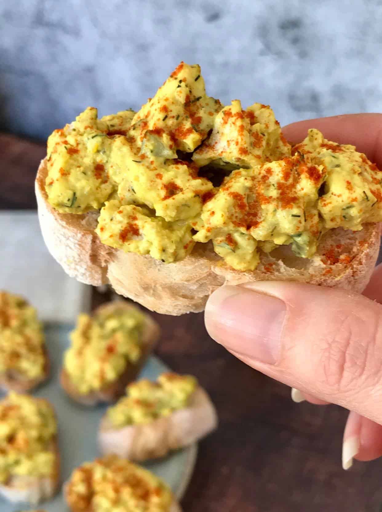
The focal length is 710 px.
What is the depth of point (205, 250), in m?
0.142
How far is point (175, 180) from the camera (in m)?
0.130
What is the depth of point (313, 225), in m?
0.131
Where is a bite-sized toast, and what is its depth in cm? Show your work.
Location: (197, 265)
Edge pixels: (51, 252), (371, 273)
Apparent size = √((371 − 51)² + (273 − 252)²) = 321 px
Real size ≈ 6.6 cm
Distance = focal length × real size / apparent size = 710 × 6.6 / 321 = 14.6 cm
